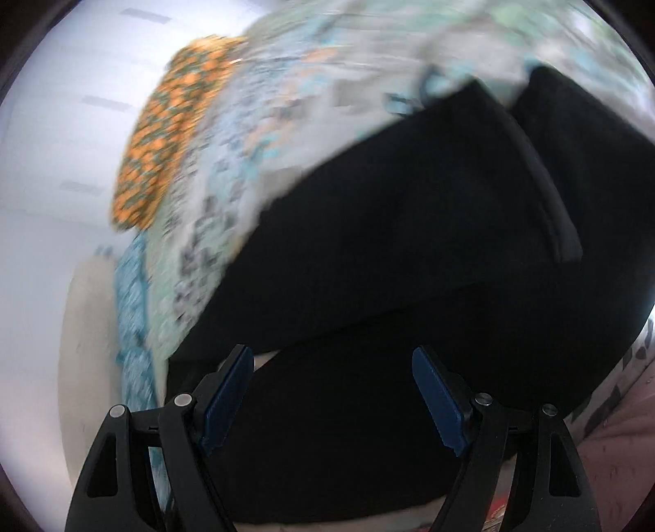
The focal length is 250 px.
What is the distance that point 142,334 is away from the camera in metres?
0.884

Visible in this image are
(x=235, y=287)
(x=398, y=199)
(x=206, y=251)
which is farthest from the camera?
(x=206, y=251)

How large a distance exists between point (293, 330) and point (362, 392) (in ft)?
0.300

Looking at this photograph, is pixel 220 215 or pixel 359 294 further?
pixel 220 215

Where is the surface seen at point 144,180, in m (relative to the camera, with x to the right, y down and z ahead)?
(-0.776, -0.426, 0.784)

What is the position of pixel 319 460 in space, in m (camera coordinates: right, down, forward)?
(-0.009, 0.155, 0.181)

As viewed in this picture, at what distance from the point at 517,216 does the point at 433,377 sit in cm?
9.9

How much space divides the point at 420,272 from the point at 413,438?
0.107 m

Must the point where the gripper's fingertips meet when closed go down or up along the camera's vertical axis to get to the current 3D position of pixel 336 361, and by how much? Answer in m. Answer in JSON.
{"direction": "down", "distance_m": 0.025}

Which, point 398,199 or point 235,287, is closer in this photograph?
point 398,199

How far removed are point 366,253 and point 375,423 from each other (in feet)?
0.399

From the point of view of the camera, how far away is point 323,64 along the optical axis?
26.2 cm

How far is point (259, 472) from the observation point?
236 millimetres

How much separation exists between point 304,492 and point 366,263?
8.96 inches

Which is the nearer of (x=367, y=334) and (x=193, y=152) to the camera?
(x=367, y=334)

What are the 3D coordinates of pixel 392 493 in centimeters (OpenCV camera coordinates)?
(4.5, 15.2, 13.1)

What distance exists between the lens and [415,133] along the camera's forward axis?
0.164 meters

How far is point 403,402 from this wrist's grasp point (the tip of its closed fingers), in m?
0.063

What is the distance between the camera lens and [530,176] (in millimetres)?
100

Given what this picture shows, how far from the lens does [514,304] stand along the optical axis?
0.106m

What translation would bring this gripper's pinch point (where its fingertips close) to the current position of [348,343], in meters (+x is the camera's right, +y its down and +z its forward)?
(0.012, 0.009, 0.056)

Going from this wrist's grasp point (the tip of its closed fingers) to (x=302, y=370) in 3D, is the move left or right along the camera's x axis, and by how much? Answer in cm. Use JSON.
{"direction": "left", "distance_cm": 2.5}

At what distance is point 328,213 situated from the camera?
0.706 ft

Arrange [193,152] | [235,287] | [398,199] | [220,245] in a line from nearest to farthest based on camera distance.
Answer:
[398,199] → [235,287] → [220,245] → [193,152]

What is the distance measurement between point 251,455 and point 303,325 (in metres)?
0.192

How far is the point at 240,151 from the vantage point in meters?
0.386

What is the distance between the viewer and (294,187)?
25.7 cm
